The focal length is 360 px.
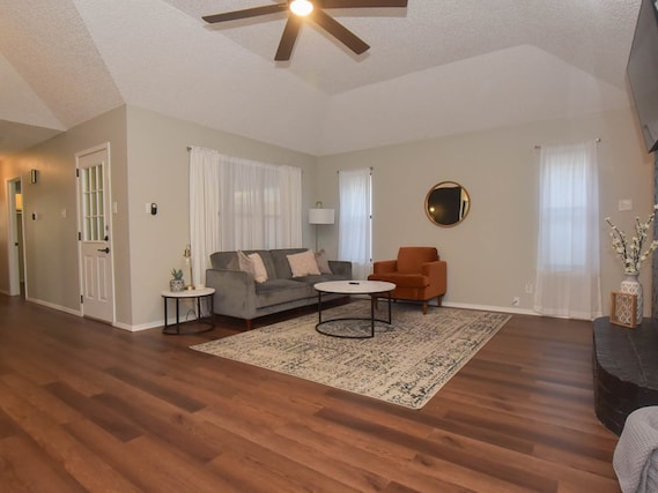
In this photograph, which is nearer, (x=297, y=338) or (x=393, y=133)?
(x=297, y=338)

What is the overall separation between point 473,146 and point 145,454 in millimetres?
5035

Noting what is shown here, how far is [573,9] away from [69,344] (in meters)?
5.23

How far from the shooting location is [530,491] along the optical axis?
1464 mm

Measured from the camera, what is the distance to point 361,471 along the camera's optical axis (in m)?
1.61

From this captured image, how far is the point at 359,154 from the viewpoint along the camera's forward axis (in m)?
6.19

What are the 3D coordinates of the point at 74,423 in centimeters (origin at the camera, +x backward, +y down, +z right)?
(-207, 100, -143)

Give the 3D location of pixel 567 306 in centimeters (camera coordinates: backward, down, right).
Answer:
(-444, 74, 293)

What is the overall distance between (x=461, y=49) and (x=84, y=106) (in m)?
4.32

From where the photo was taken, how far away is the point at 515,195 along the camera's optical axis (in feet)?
15.8

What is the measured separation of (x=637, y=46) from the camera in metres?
2.54

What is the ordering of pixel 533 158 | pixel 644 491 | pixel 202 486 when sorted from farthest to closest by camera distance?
pixel 533 158 → pixel 202 486 → pixel 644 491

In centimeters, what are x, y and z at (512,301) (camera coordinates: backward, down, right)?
(-483, 74, 246)

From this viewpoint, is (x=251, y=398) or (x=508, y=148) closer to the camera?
(x=251, y=398)

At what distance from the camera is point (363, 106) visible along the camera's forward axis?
5.31 m

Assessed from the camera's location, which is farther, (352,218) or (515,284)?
(352,218)

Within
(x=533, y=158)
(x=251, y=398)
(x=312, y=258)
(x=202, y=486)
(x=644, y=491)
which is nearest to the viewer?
(x=644, y=491)

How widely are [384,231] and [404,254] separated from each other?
675 mm

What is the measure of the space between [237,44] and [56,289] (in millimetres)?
4302

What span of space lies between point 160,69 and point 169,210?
154 centimetres

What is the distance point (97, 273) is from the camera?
178 inches

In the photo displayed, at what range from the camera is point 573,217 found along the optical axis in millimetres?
4389

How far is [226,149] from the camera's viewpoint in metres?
5.06
